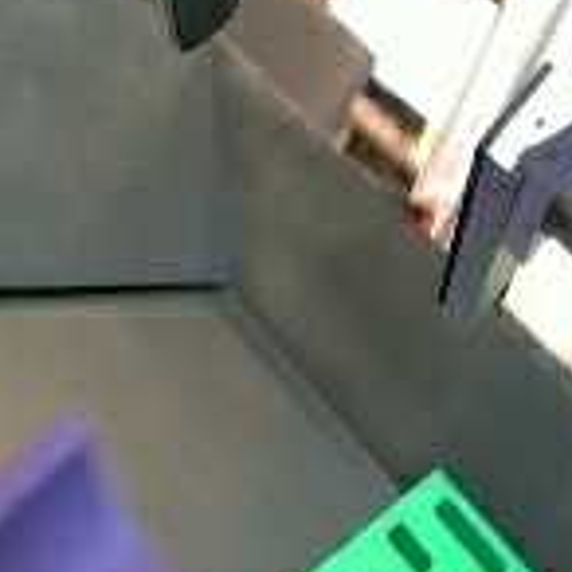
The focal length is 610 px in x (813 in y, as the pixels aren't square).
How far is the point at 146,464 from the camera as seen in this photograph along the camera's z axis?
0.37 meters

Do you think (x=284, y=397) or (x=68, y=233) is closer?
(x=68, y=233)

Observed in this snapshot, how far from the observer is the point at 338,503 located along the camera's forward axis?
18.30 inches

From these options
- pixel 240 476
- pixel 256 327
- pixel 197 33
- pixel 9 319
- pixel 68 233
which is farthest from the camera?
pixel 256 327

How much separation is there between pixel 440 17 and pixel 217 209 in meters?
2.23

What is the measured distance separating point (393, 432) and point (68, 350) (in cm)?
28.2

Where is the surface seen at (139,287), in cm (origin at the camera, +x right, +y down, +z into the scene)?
(-12.3, 0.1, 51.3)

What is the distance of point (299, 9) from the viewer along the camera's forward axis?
1033 mm

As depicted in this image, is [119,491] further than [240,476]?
No

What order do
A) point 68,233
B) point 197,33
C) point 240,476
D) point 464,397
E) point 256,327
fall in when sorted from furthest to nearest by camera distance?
point 256,327 → point 464,397 → point 68,233 → point 240,476 → point 197,33

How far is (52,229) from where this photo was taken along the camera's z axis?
438 millimetres

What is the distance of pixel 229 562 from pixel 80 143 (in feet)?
0.87

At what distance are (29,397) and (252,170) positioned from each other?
1.056 ft

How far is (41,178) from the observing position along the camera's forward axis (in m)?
0.44

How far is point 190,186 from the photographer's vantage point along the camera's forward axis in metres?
0.58

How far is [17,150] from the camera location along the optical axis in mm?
422

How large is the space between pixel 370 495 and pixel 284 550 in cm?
12.7

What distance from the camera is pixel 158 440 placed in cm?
39.4

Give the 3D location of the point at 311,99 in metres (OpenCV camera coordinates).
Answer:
(0.040, -0.219, 0.950)

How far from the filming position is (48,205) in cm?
43.8

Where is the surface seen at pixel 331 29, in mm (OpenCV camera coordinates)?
(75, -321, 1004)

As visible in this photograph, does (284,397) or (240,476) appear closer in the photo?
(240,476)

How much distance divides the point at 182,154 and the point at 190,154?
0.45 inches
